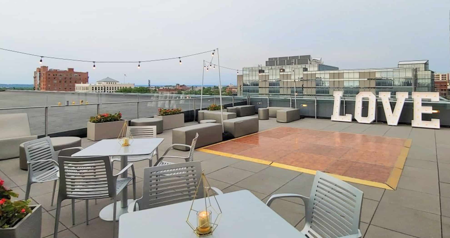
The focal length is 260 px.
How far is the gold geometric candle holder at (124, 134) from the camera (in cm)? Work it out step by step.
Edge pixels: (124, 120), (129, 145)
Real span ≈ 32.6 cm
Apparent span = √((129 − 124)² + (145 − 120)²) = 25 px
Distance = focal length × real span / apparent span = 260 × 32.6 / 25 = 339.0 cm
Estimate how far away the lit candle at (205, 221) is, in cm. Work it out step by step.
Edge pixels: (204, 210), (204, 235)
Real span ≈ 12.7 cm
Apparent span = 235 − 210 = 25 px
Distance = focal length × real span / apparent span = 260 × 12.7 / 25 = 132.1 cm
